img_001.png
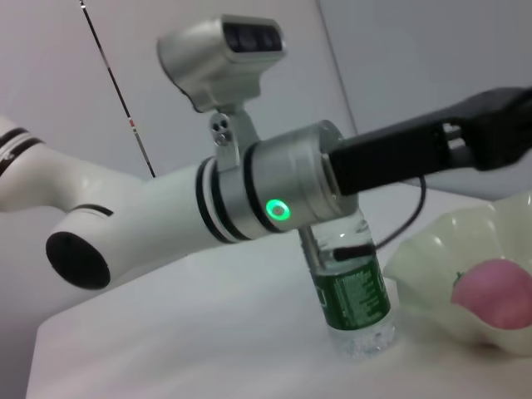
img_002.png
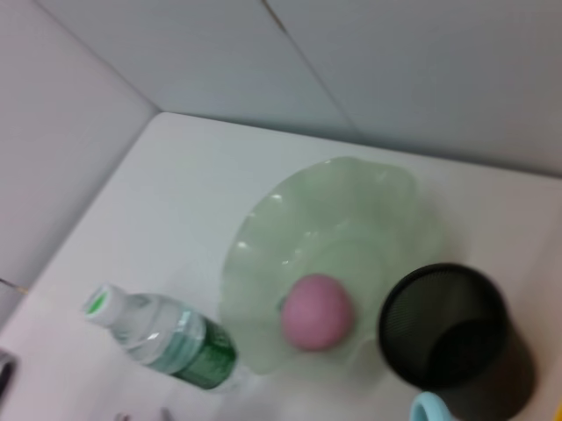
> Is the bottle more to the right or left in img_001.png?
right
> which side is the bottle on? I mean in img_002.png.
left
